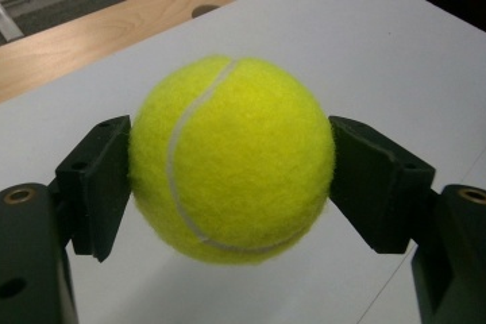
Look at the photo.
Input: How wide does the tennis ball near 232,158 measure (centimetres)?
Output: 6.8cm
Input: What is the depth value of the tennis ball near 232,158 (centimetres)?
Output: 8.3cm
